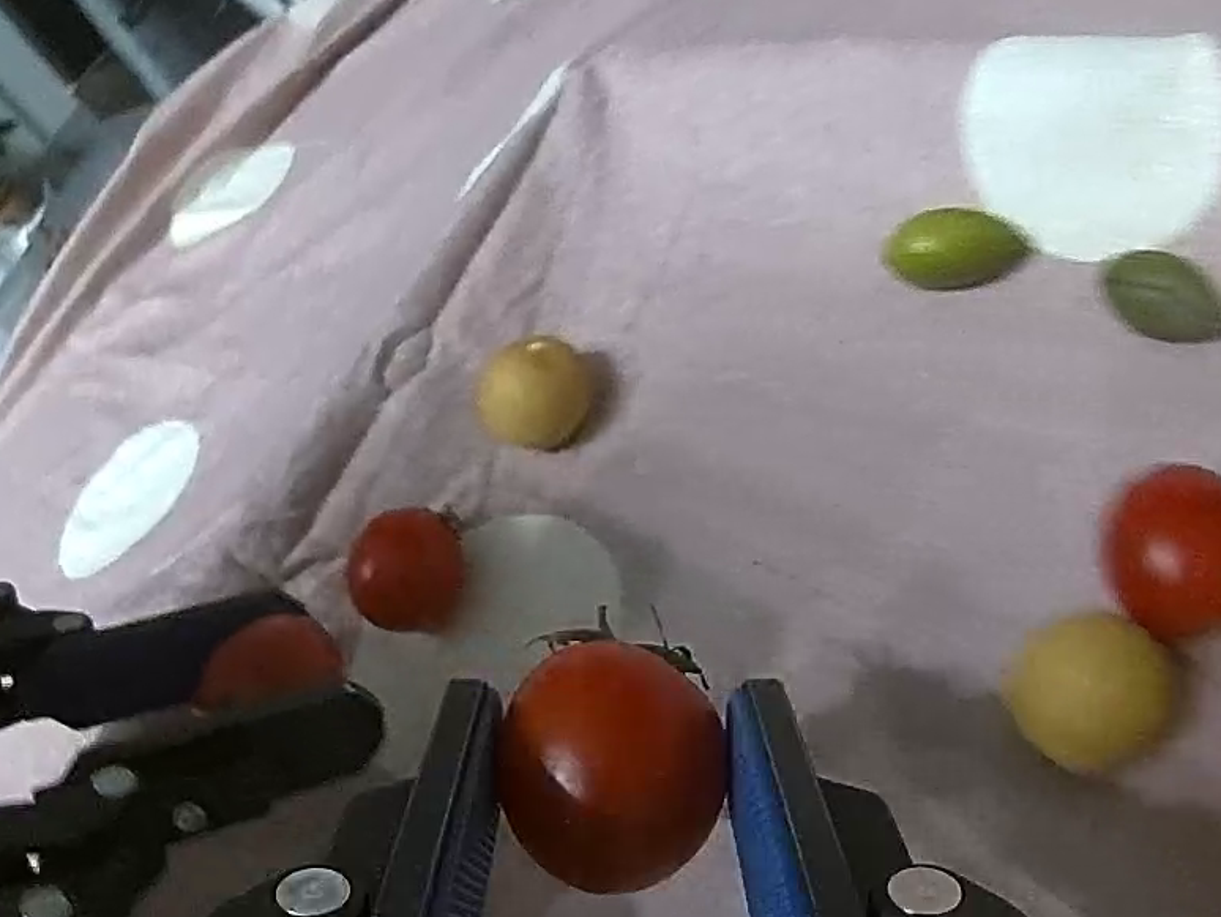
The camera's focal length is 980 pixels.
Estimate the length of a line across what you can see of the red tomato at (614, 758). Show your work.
True size: about 3.2 cm
Edges: (564, 885), (660, 644)
Size in pixels = sqrt((660 - 564)^2 + (885 - 644)^2) = 259 px
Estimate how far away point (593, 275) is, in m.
0.268
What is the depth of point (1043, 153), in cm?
21.2
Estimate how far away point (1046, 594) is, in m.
0.168
